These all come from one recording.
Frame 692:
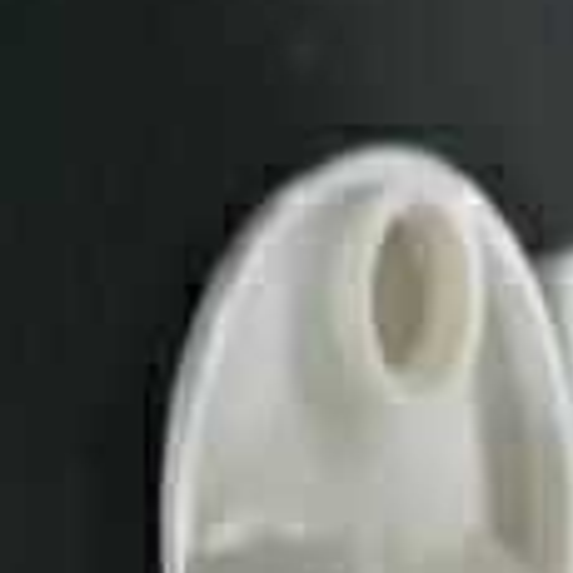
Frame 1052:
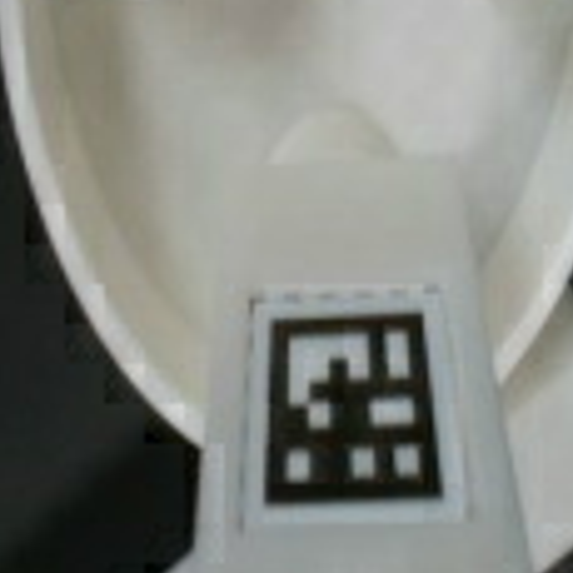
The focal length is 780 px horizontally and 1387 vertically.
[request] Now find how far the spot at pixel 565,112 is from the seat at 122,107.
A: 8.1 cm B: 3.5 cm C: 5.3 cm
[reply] A
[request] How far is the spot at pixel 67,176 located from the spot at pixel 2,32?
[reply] 1.7 cm
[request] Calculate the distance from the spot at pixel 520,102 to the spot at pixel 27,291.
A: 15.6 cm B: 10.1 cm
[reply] B
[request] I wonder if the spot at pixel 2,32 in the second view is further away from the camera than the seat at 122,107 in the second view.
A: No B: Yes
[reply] A
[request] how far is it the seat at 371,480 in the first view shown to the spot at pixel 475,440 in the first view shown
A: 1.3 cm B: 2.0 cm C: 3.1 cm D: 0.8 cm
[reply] C
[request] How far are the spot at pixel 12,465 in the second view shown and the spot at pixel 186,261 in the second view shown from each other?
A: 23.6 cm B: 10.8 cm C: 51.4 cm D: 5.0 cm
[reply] D
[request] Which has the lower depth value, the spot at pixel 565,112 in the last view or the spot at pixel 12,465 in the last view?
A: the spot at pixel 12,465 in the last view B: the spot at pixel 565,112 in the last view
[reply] B
